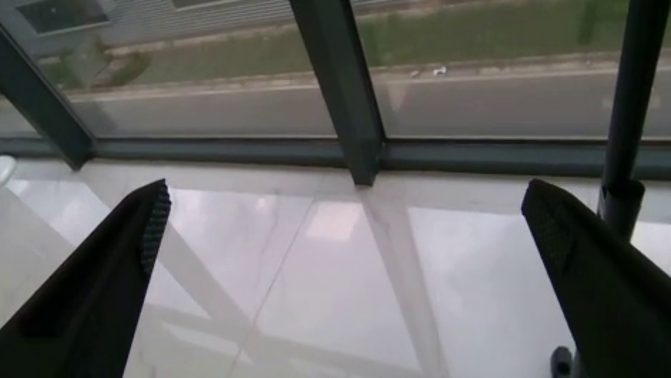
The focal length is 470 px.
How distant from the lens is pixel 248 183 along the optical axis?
1.82 metres

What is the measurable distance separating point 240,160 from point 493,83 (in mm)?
1022

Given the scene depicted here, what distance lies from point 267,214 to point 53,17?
4.011 ft

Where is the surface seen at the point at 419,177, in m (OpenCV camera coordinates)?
(0.279, -0.036, 1.587)

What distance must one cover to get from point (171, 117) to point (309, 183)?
807 mm

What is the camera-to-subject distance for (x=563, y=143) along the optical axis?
145.8cm

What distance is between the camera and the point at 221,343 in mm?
1337

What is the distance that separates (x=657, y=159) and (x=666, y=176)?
0.05 meters

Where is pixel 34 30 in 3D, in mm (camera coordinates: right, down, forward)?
(-1301, -685, 1942)

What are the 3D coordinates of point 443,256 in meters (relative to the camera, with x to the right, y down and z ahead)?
(0.309, 0.195, 1.355)

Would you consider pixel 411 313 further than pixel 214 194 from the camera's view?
No

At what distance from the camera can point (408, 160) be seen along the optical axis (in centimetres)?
159.0

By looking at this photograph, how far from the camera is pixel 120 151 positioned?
2261mm

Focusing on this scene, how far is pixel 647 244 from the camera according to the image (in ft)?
3.94

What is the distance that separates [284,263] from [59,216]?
1310 millimetres

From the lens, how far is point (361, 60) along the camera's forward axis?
1443mm

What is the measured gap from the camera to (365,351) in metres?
1.20

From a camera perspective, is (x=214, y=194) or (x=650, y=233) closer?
(x=650, y=233)

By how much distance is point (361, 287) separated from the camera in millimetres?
1336

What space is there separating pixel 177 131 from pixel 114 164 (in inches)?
16.24

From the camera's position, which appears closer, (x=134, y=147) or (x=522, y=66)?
(x=522, y=66)
